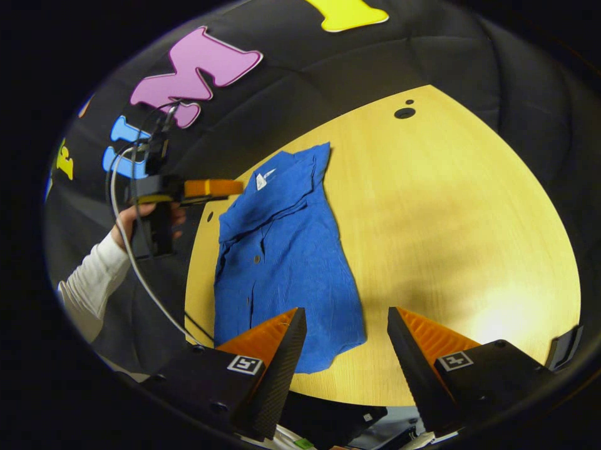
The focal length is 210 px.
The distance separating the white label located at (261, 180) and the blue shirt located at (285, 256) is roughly 13.5 in.
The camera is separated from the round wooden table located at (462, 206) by 8.2 in.
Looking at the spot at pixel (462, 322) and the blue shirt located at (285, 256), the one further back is the blue shirt located at (285, 256).
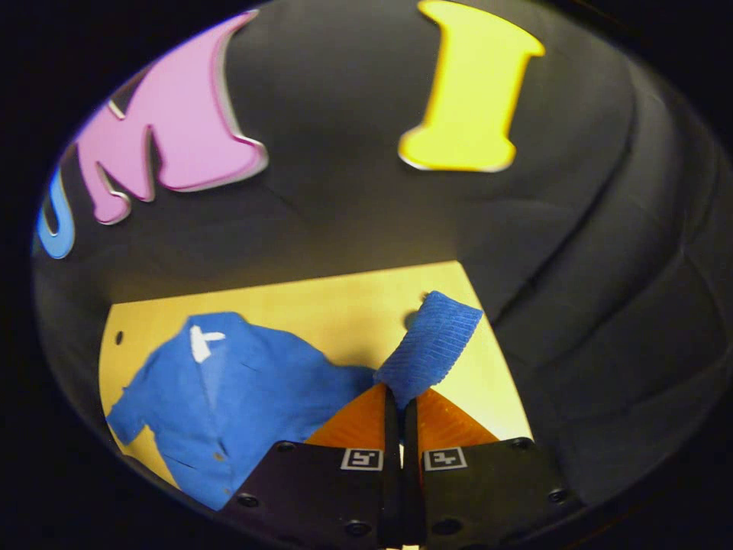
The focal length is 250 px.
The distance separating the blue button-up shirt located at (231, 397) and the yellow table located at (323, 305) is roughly 10.7 in.
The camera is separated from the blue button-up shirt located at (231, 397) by 13.1 in.
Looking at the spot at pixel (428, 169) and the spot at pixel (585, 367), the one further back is the spot at pixel (585, 367).
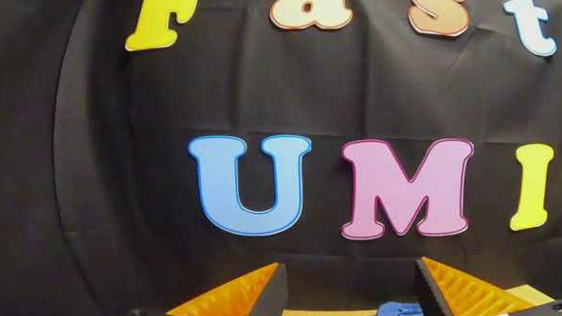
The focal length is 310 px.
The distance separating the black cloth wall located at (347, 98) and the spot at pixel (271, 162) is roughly 11.1 in.
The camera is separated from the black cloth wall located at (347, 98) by 30.9 in.
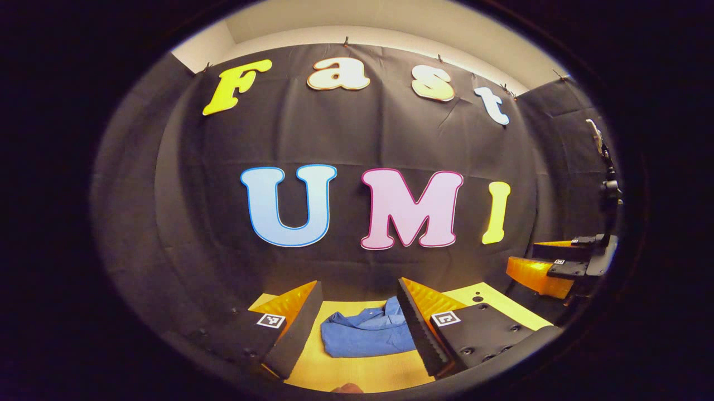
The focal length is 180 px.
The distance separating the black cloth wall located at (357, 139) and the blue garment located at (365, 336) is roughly 29.3 in.
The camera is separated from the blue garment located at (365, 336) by 16.9 in.
